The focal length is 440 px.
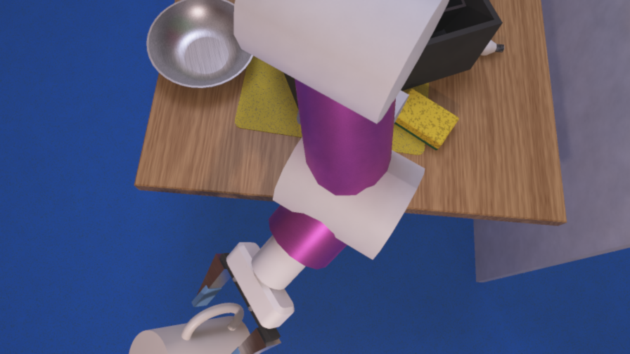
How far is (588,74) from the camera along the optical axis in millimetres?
866

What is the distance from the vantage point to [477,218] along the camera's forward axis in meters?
0.68

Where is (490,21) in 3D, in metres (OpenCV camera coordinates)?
(0.251, -0.222, 0.628)

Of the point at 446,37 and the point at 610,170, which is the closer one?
the point at 446,37

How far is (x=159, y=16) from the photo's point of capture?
695 millimetres

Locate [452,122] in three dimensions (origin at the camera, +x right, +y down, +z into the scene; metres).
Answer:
(0.212, -0.084, 0.678)

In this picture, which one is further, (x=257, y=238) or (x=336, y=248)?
(x=257, y=238)

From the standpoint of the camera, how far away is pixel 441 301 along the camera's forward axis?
1294 millimetres

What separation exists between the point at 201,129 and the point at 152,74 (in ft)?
3.06

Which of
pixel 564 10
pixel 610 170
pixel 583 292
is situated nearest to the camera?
pixel 610 170

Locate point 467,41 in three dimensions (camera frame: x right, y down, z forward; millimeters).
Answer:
(224, -198, 643)

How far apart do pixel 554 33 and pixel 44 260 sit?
147.4cm

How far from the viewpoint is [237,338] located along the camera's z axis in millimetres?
477

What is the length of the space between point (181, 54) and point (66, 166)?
2.862 feet

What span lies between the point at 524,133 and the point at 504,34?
7.50 inches

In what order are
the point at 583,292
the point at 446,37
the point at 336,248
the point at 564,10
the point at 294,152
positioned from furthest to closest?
the point at 583,292
the point at 564,10
the point at 446,37
the point at 336,248
the point at 294,152

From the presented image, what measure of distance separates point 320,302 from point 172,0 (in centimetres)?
118.1

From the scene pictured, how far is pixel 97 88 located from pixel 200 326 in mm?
1253

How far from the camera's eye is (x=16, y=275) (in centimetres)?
125.7

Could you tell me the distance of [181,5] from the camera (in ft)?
2.33

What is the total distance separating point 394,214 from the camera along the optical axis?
0.33 metres

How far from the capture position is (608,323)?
1.30 metres

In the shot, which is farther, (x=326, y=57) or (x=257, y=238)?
(x=257, y=238)
